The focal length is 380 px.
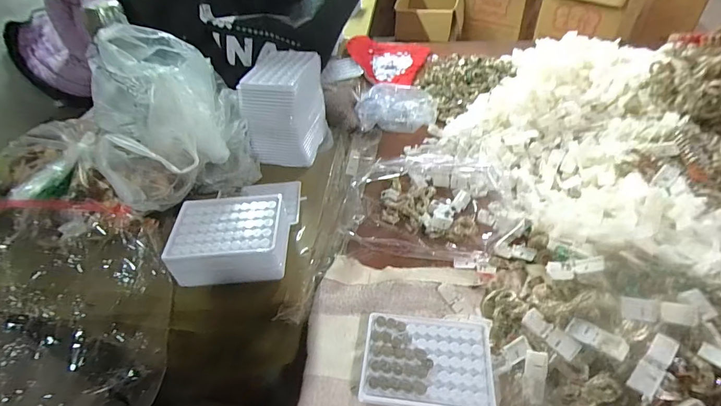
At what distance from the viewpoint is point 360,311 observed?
48.4cm

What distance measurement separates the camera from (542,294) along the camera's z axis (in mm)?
449

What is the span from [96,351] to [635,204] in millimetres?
708

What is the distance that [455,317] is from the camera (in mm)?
467

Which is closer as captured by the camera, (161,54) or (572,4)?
(161,54)

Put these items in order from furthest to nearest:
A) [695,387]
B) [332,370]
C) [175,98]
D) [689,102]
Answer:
[689,102] > [175,98] > [332,370] > [695,387]

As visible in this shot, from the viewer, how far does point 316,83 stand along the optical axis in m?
0.646

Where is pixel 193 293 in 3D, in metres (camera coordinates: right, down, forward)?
(-0.220, 0.119, 0.505)

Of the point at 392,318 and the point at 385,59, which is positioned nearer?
the point at 392,318

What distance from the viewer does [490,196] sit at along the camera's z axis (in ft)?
2.013

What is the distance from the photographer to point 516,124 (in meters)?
0.701

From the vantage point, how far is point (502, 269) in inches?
20.33

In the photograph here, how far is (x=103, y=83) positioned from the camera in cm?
53.1

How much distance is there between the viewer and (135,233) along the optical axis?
489 mm

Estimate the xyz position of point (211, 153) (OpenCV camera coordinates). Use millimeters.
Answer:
(-211, -70, 542)

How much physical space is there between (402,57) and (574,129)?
1.678 feet

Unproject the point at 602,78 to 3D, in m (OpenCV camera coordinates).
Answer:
(0.467, -0.241, 0.741)

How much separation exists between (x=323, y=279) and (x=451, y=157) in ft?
1.104

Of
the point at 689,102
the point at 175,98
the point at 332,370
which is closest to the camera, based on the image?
the point at 332,370

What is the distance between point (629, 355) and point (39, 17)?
108.7 centimetres

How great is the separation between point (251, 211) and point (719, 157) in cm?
63.9

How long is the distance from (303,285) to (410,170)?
29.6 centimetres

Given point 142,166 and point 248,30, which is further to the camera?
point 248,30
